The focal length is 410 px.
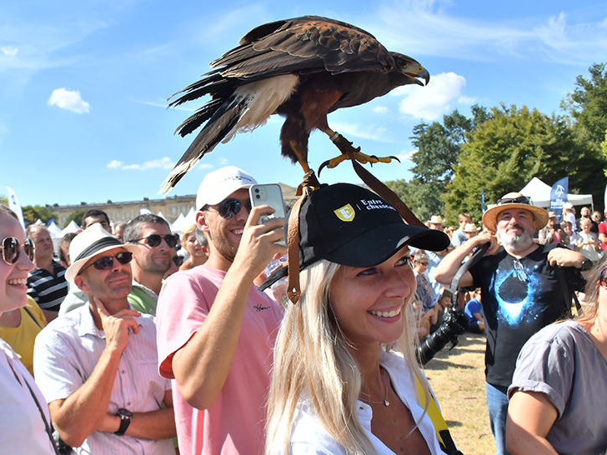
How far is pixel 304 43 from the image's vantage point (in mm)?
1475

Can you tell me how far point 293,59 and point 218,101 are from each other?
0.38 meters

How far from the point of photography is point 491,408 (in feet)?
11.3

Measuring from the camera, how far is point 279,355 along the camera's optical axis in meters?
1.21

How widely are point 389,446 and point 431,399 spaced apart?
0.29 m

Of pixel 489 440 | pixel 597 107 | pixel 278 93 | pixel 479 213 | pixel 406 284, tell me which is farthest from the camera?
pixel 597 107

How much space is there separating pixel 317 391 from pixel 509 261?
3.24 metres

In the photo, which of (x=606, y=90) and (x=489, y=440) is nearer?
(x=489, y=440)

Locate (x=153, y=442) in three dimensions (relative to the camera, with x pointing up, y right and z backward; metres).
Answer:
(-1.17, -0.82, -2.26)

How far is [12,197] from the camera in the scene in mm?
7906

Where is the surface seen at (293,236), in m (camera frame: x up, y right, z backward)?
(-0.02, -0.03, -1.10)

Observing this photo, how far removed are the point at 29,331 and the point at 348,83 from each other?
2.87 meters

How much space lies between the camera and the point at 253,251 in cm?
135

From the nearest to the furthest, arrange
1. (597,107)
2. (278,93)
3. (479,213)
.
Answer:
(278,93) → (479,213) → (597,107)

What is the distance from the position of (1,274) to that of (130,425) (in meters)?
1.07

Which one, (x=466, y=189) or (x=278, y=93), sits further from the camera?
(x=466, y=189)

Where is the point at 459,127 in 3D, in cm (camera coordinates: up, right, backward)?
(1301, 2042, -5409)

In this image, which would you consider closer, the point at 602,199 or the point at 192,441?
the point at 192,441

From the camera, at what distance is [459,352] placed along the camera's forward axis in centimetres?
752

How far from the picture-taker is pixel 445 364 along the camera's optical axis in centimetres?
688

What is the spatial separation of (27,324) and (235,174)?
2.12 m

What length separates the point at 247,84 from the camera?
5.03 ft

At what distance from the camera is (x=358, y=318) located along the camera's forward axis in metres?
1.20
